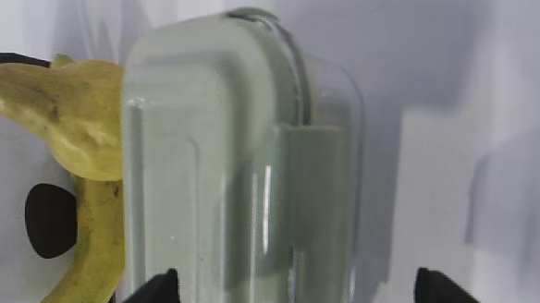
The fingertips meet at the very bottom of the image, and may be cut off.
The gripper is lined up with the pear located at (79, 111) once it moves 11.2 centimetres to the left and 1.8 centimetres up.
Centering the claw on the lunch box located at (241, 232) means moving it 1.5 centimetres to the left and 1.2 centimetres up.
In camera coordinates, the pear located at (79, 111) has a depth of 24.6 centimetres.
